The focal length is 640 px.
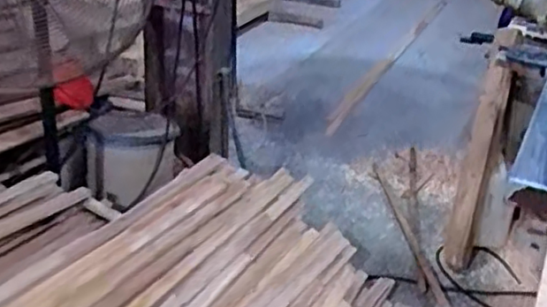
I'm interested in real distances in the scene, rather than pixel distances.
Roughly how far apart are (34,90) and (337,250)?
118.4 cm

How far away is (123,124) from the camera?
2.530 m

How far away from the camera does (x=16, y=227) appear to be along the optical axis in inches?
77.77

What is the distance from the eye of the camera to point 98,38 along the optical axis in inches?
99.36

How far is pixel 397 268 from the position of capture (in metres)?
2.454

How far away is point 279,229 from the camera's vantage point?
6.997ft

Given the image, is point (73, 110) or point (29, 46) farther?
point (29, 46)

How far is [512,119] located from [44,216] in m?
1.754

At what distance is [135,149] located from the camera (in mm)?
2442

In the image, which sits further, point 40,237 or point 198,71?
point 198,71

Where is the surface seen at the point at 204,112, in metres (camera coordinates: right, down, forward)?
(-0.264, -0.160, 2.504)

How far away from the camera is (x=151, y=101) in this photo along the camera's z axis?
9.591ft

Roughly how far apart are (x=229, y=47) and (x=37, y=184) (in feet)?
3.106

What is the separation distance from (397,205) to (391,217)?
0.270 feet

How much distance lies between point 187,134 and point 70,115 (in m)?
0.449

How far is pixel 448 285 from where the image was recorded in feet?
7.770

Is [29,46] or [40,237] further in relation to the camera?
[29,46]

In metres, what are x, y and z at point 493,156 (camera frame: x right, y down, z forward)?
(0.888, 0.013, 2.496)

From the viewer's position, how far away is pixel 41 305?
1.524m

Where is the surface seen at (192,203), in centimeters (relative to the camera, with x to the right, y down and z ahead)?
(-25.0, 15.6, 202.1)

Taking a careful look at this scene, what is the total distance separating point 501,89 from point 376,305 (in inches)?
38.95

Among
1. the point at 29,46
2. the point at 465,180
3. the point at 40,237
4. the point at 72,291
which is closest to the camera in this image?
the point at 72,291

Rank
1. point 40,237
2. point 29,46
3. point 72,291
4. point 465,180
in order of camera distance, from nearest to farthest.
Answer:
point 72,291, point 40,237, point 465,180, point 29,46
